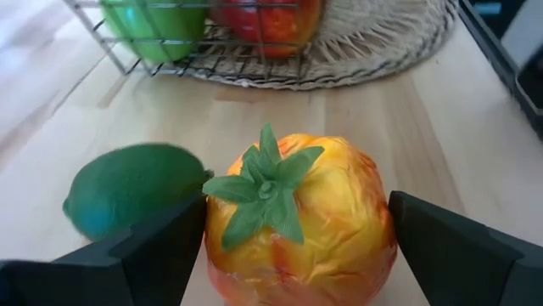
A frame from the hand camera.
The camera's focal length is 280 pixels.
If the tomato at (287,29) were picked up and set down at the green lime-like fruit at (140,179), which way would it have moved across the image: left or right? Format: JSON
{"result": "left"}
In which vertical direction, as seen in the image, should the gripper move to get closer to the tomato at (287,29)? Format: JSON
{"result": "up"}
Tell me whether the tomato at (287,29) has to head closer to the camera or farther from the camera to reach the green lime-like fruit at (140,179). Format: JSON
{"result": "closer"}
